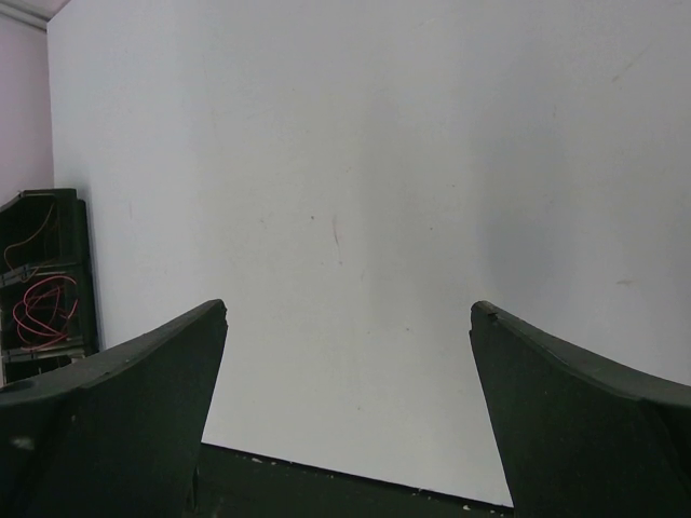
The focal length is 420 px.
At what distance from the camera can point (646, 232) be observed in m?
0.27

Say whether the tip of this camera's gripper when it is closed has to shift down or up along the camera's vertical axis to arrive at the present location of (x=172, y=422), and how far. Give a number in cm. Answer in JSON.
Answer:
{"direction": "down", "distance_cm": 2.3}

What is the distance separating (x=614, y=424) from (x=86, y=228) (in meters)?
0.77

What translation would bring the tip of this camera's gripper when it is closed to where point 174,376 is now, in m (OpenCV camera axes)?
(-0.043, 0.012, -0.044)

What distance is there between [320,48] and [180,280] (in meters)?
0.33

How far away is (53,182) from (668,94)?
924mm

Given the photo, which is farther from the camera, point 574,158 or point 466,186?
point 466,186

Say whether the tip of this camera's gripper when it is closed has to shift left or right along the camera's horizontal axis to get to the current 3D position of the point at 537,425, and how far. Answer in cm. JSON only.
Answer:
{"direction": "right", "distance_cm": 4.4}

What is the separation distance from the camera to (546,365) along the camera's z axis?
91 mm

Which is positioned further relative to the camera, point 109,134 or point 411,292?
point 109,134

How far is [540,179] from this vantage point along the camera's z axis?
0.989 feet

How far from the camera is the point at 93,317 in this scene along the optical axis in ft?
2.14

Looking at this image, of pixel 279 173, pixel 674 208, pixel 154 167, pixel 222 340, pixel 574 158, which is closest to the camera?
pixel 222 340

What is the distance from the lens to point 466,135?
33.1 centimetres

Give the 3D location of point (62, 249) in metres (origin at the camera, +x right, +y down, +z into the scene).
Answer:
(-0.435, -0.018, 0.631)

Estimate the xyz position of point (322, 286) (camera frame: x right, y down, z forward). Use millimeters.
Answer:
(-27, 24, 412)

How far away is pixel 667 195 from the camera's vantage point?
260 mm

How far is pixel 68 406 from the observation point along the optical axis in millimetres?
67

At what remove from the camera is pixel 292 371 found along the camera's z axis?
0.44 metres

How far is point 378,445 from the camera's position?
37.9 cm

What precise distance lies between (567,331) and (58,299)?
0.76 m

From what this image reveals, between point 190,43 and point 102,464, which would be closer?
point 102,464

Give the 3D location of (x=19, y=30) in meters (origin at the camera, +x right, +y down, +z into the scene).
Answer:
(-0.608, -0.426, 0.771)

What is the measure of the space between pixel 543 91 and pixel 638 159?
0.08 meters

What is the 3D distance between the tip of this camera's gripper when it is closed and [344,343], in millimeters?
256

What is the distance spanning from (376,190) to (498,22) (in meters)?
0.16

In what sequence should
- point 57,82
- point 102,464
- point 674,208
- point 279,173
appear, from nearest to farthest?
point 102,464 < point 674,208 < point 279,173 < point 57,82
